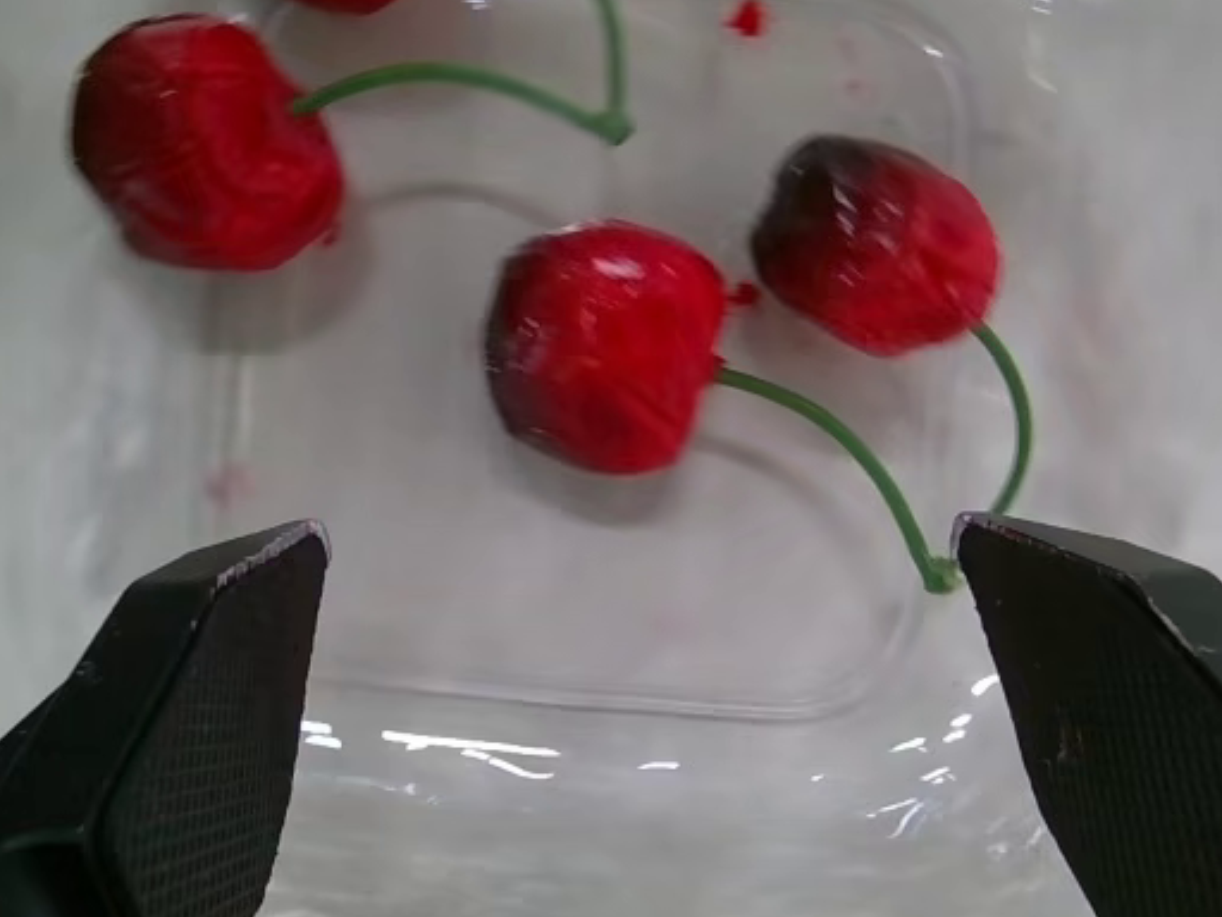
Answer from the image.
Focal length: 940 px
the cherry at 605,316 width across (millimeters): 30
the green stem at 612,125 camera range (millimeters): 128
